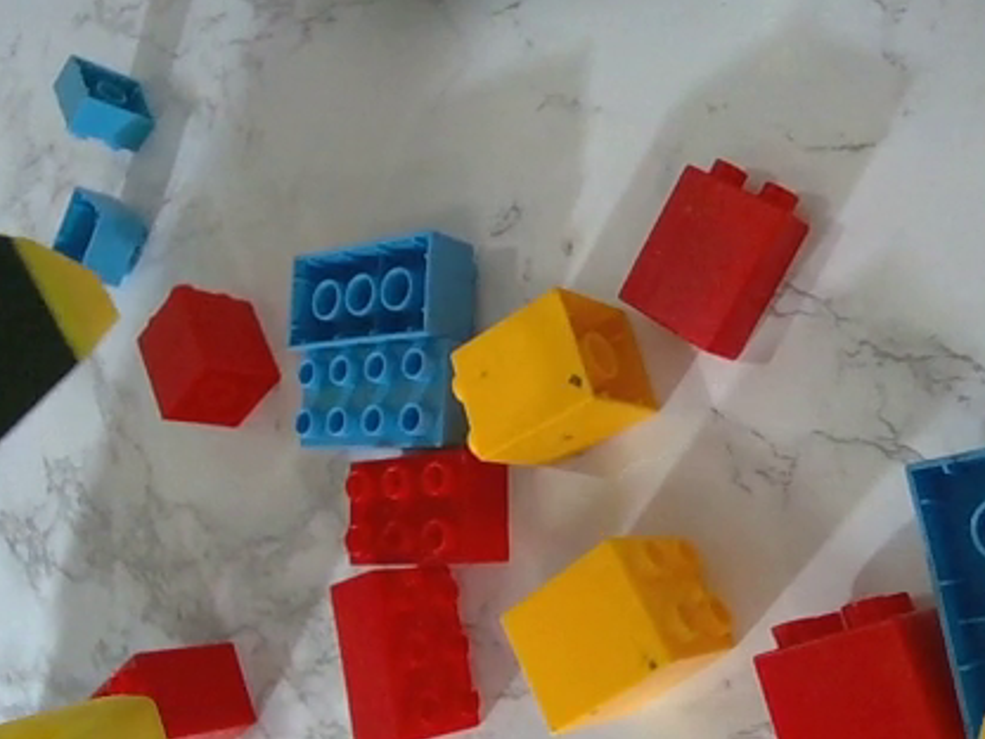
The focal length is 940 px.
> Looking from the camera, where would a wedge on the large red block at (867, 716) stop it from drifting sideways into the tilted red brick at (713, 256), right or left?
left
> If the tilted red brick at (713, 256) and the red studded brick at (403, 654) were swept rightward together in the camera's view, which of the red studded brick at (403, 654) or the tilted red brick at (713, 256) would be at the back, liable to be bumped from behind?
the red studded brick
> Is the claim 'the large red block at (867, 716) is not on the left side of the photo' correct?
yes
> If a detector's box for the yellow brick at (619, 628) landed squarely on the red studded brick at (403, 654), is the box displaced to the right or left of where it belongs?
left
